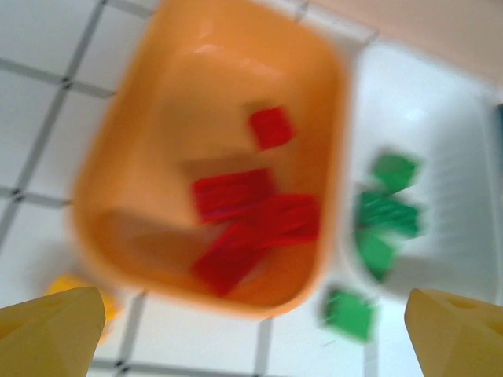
With x increasing rightward, is the step dx from the image centre to the green lego at [348, 313] positive? yes
From this camera angle, which side of the green lego at [348, 313] should you avoid searching to find the red lego at [271, 126]: left or right? right
